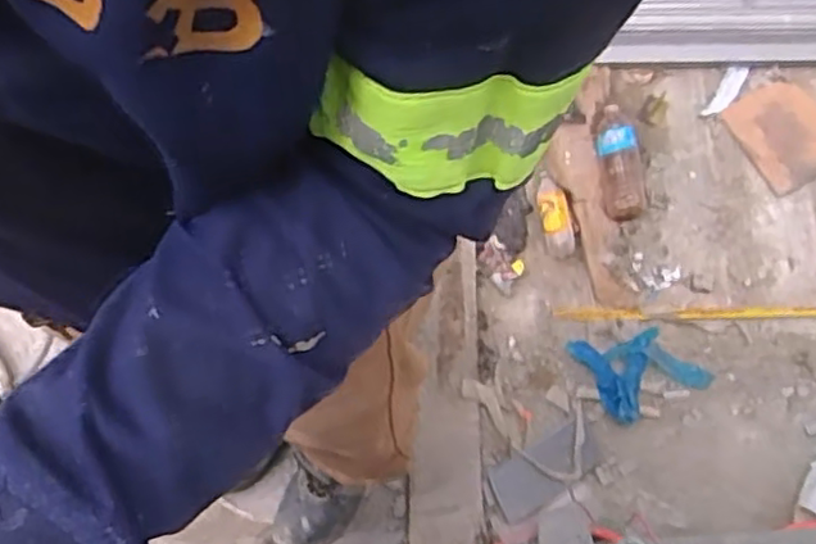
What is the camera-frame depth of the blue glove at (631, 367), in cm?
154.9
